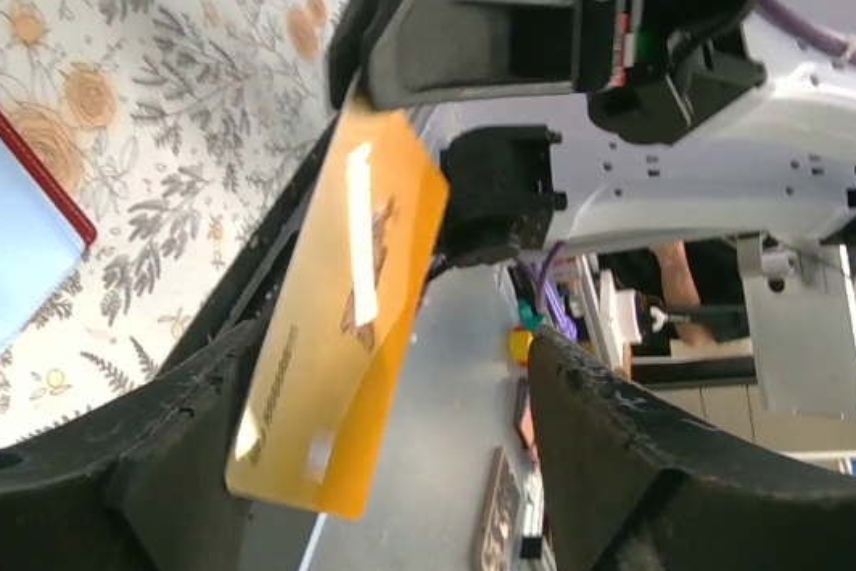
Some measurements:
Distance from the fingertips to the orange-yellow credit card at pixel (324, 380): 0.7 inches.
